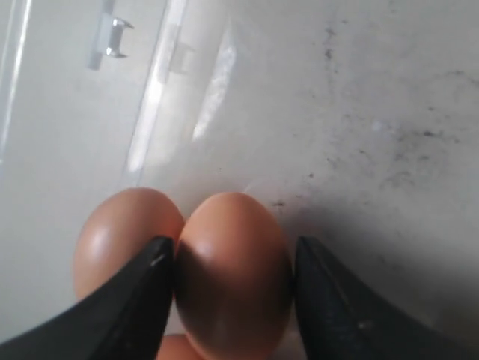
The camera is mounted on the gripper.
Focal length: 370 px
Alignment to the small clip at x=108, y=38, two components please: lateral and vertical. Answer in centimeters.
left: 6.2, up: 6.6

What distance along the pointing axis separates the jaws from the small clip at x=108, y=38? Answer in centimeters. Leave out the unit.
9.3

